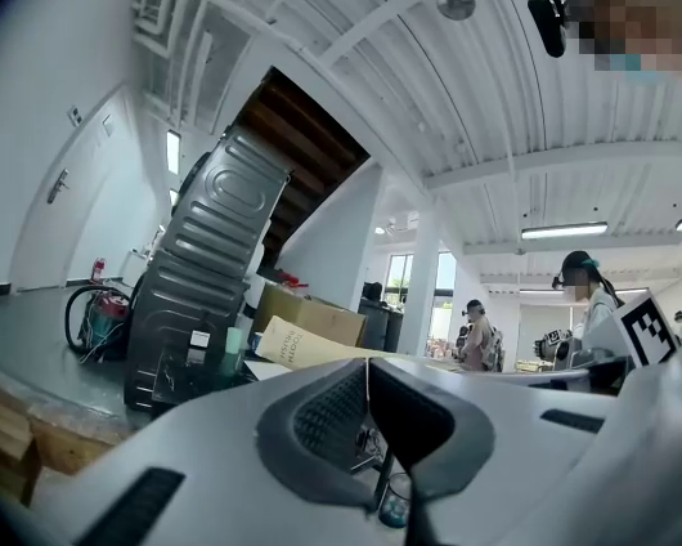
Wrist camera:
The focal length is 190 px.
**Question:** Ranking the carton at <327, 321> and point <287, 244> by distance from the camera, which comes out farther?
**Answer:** point <287, 244>

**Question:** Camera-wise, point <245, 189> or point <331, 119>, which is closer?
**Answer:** point <245, 189>

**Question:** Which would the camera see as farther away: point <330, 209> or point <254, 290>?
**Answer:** point <330, 209>

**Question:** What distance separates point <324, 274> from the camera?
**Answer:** approximately 1.86 m

